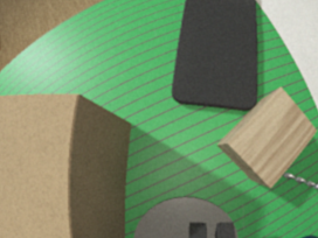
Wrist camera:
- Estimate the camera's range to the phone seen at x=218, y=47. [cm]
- 16.4 centimetres
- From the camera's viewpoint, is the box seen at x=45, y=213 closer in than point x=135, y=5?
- Yep
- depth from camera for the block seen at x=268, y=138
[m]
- 0.116 metres
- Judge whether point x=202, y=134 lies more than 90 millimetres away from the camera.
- Yep
